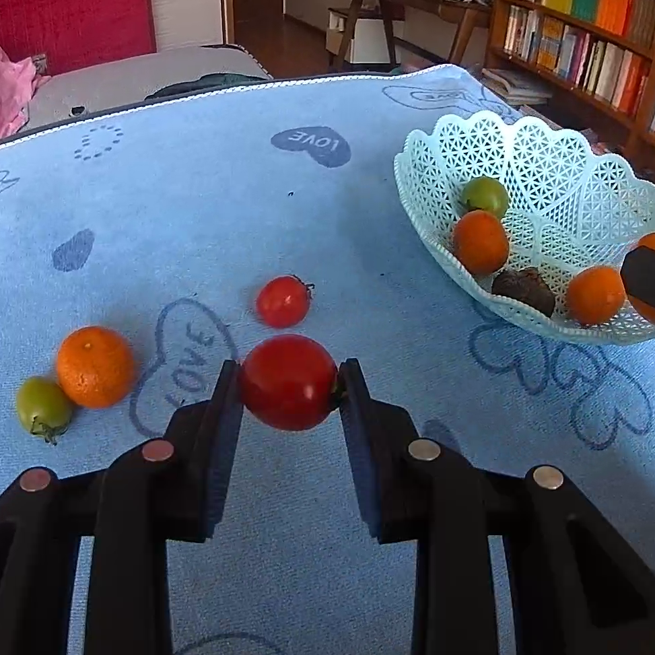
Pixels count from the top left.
Query: If the green tomato located at (42, 406) were slid straight toward the small red tomato located at (289, 375), would it move left or right across the image? Return JSON.
Result: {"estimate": "right"}
Query: If you stood in front of the camera, facing it, which way, right or left, would you turn your head to look straight at the blue cloth located at (147, 224)? Return JSON.
Result: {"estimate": "right"}
Query: Camera's view: is rightward or leftward the way to push the green tomato located at (42, 406) so it ends up touching the small red tomato located at (289, 375)? Return JSON.
Result: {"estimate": "rightward"}
